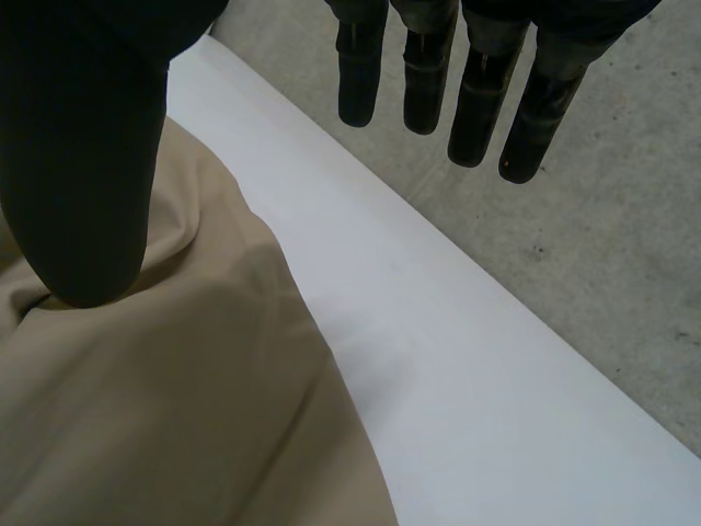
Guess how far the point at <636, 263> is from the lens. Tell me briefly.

573mm, roughly.

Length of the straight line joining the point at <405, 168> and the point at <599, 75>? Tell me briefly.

Around 300mm, point to point.

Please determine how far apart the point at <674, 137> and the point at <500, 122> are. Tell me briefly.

Just about 217mm.

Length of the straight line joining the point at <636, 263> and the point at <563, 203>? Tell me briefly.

The distance is about 123mm.

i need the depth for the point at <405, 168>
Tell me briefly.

The camera is 727mm from the point at <405, 168>.

